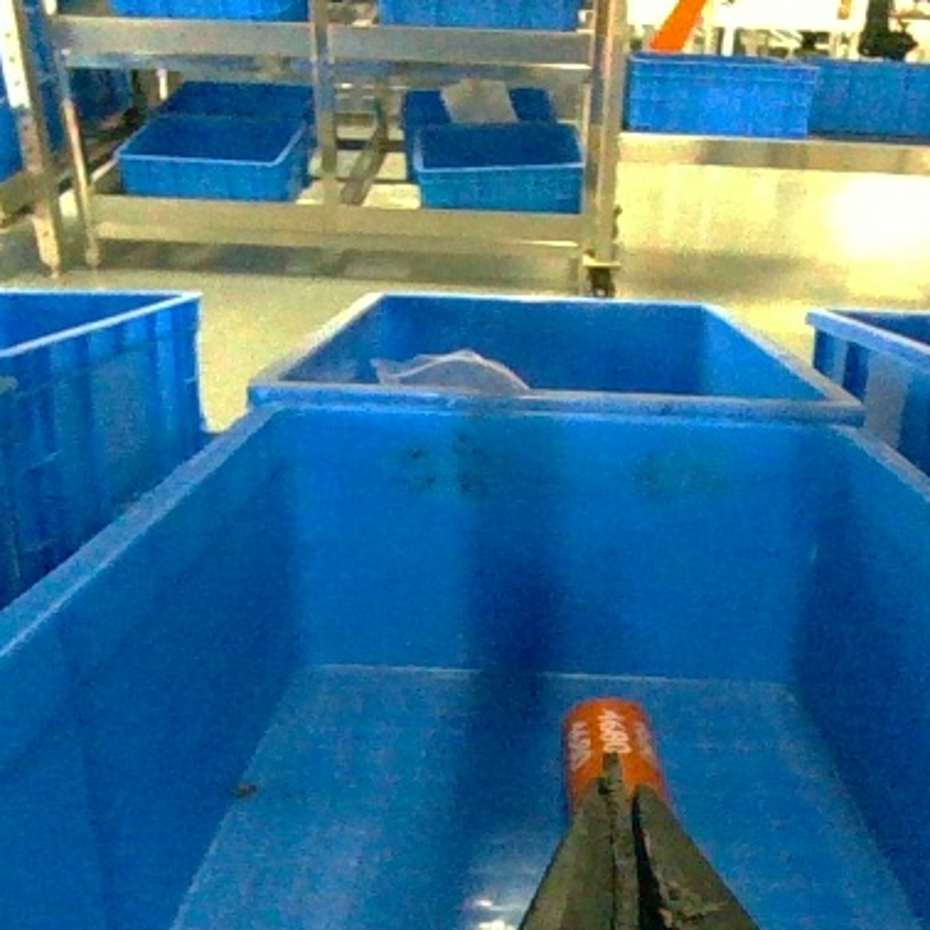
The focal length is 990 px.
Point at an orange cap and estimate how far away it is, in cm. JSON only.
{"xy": [606, 727], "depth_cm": 38.5}
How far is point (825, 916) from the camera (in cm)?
40.7
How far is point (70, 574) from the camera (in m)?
0.298
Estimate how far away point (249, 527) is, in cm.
47.1
